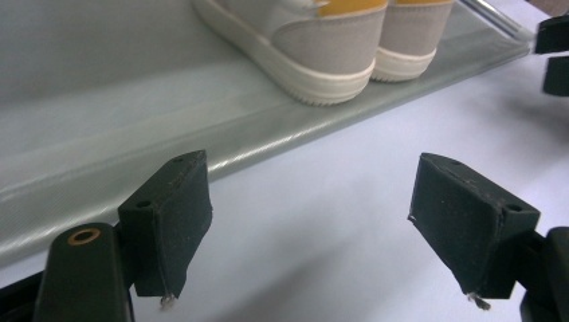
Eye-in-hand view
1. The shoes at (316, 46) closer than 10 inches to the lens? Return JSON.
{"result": true}
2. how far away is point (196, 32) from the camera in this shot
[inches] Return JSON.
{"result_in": 7.6}
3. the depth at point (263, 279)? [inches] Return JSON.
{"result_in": 4.6}
